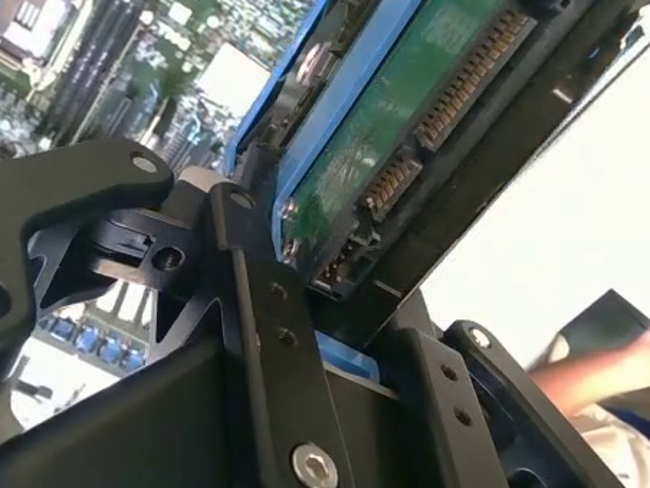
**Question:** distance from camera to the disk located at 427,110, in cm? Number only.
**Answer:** 9.8

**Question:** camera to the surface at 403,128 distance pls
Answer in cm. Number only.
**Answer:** 10.1

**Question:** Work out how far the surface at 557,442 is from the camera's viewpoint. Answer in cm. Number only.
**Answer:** 10.3

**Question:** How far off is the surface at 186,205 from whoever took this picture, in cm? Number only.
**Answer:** 11.3

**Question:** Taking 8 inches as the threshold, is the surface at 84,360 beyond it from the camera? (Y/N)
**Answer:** Y

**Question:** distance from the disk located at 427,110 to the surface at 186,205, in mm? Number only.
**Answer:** 50

